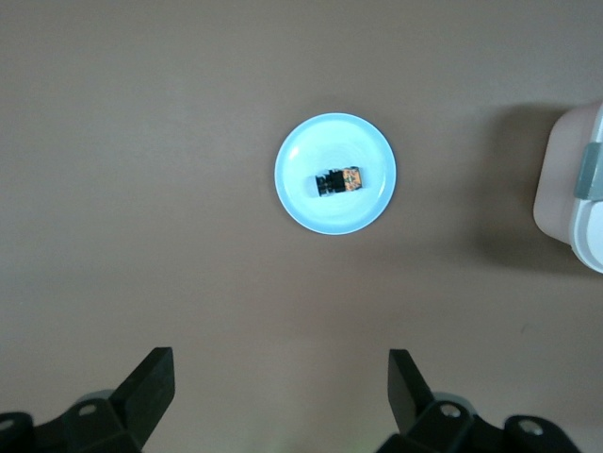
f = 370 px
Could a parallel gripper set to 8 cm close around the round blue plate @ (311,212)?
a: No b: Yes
a
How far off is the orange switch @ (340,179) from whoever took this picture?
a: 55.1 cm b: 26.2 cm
a
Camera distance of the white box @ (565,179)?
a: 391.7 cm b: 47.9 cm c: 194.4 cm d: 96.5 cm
b
